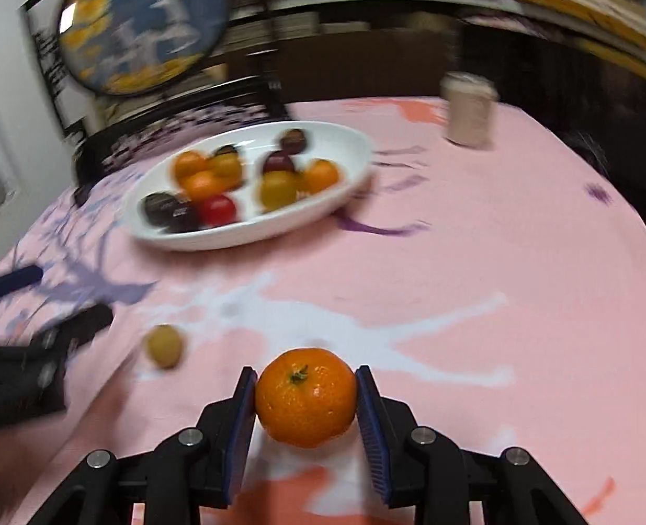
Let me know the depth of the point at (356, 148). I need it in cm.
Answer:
I'd say 31.3 centimeters.
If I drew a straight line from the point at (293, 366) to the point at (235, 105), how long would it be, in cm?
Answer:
Estimated: 49.9 centimeters.
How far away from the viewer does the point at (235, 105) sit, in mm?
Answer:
Close to 480 millimeters.
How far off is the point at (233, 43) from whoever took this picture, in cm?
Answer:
Looks like 103.2 centimeters.
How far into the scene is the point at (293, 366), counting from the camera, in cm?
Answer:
It's roughly 10.6 centimeters from the lens.
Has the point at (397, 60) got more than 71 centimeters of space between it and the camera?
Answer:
Yes
